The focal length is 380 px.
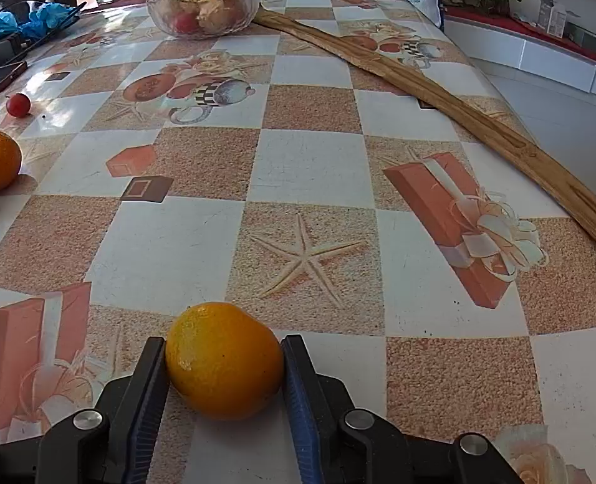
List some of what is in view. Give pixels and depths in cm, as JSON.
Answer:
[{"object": "yellow-orange citrus", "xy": [224, 360], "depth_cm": 9.8}]

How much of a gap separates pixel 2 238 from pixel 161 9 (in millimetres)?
292

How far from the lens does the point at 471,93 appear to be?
0.866 feet

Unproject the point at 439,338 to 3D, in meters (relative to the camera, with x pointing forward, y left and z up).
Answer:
(0.135, -0.054, -0.035)

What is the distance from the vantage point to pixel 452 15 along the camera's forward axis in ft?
4.833

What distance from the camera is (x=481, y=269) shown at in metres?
0.157

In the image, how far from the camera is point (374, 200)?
0.600 ft

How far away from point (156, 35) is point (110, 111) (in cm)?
19.5

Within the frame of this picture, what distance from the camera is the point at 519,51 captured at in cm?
156.2

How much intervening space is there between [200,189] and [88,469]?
14.6 cm

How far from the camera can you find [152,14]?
1.092ft

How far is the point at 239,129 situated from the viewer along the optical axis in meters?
0.223

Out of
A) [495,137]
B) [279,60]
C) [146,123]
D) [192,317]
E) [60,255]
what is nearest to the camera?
[192,317]

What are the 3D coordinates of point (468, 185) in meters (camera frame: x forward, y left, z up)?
(0.194, -0.094, 0.030)

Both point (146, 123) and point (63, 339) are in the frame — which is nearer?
point (63, 339)

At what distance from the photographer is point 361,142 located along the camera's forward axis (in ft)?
0.709

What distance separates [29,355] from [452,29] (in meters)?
1.946

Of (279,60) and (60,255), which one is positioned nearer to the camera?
(60,255)
